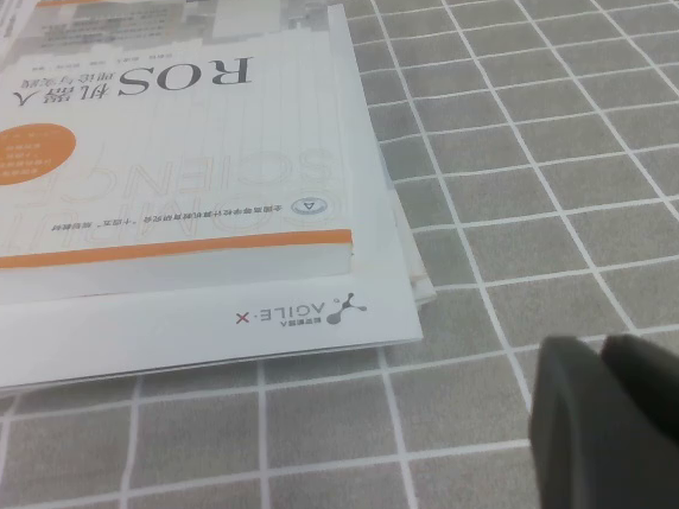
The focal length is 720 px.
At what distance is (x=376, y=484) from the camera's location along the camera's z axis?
23.7 cm

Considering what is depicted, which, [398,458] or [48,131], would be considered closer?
[398,458]

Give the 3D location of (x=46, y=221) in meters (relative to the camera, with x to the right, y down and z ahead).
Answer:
(-0.120, -0.014, 0.291)

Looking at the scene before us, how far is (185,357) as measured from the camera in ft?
0.841

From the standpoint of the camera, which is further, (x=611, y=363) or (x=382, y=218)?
(x=382, y=218)

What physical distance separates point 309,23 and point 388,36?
0.083m

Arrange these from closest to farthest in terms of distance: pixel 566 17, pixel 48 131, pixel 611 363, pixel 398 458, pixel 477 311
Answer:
pixel 611 363, pixel 398 458, pixel 477 311, pixel 48 131, pixel 566 17

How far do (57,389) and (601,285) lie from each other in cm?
21.9

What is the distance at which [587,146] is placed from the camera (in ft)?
1.199

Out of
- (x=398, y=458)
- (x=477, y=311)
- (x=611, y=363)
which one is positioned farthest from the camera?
(x=477, y=311)

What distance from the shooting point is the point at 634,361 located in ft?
0.341

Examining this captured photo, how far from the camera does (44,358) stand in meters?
0.260

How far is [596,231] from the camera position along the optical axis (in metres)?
0.319

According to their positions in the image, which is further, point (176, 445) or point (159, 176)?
point (159, 176)

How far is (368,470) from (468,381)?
0.169 ft

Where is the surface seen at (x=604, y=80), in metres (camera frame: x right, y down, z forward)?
(0.148, -0.098, 0.410)

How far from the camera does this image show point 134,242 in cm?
27.8

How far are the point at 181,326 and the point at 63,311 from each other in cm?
4.9

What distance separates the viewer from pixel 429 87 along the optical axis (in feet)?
1.384

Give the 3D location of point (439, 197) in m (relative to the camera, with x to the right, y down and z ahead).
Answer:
(0.048, -0.027, 0.345)

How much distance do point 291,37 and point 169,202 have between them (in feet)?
0.485

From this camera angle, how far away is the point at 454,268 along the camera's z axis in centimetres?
30.9

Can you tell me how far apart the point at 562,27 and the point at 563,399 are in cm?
40.8
